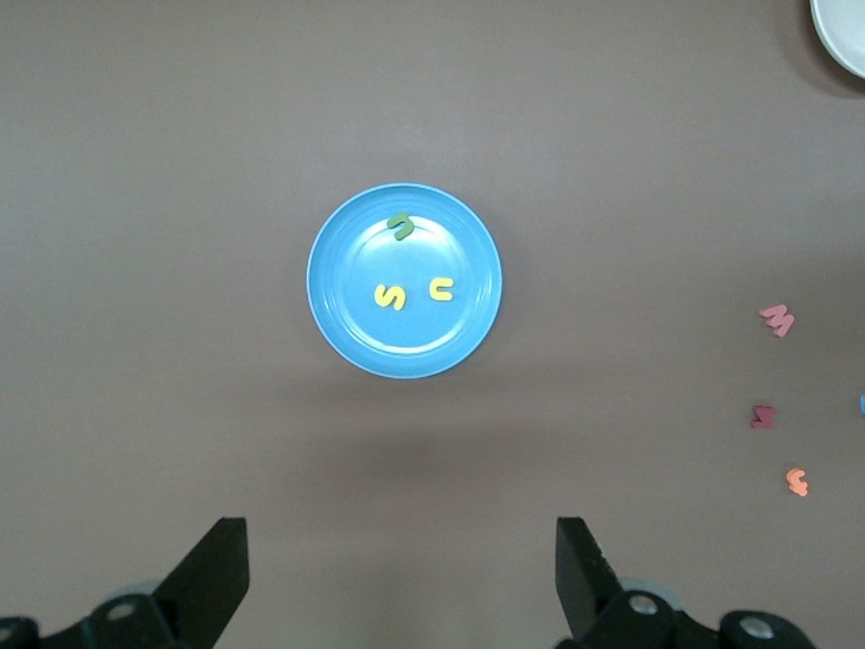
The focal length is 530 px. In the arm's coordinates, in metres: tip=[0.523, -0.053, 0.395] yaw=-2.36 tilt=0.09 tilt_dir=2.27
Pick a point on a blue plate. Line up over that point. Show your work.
Blue plate: pixel (403, 271)
Spot straight below the gripper: (429, 325)
Error right in the image ≈ -0.026 m
Error up in the image ≈ 0.057 m
Image right, in the arm's axes = (cos(yaw), sin(yaw)) = (cos(-2.36), sin(-2.36)) = (-0.710, -0.704)
Image up, in the arm's axes = (-sin(yaw), cos(yaw)) = (0.704, -0.710)
Move = error right * image right + error up * image up = -0.026 * (-0.710, -0.704) + 0.057 * (0.704, -0.710) = (0.059, -0.022) m
New position = tip + move = (0.523, -0.053) + (0.059, -0.022) = (0.582, -0.075) m
Length of the move = sqrt(0.059^2 + (-0.022)^2) = 0.063 m
Lined up to begin with (within 0.02 m)? 0.063 >= 0.02, so no
